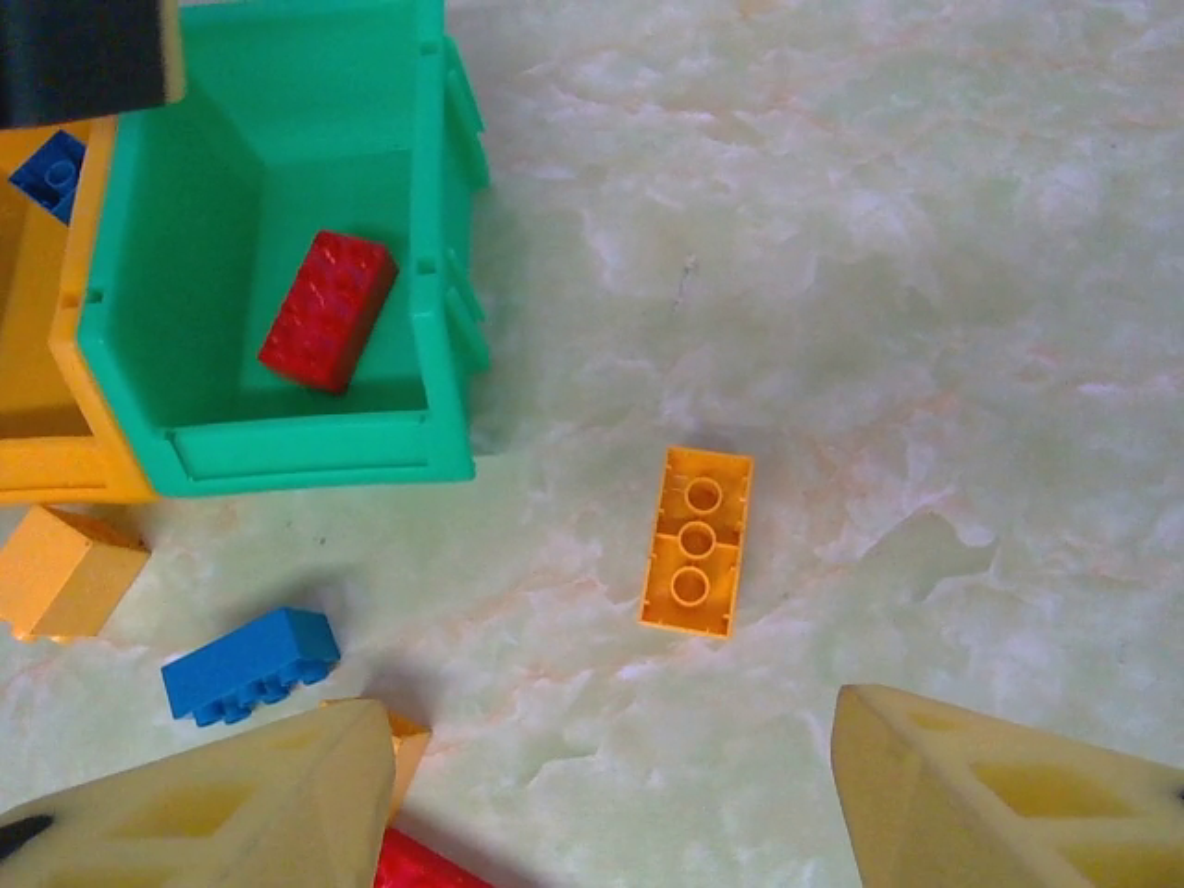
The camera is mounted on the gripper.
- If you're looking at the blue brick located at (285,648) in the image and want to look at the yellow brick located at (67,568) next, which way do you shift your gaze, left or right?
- Left
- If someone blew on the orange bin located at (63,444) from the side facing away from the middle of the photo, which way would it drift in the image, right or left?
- Right
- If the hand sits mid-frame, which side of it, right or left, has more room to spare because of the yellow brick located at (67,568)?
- Right
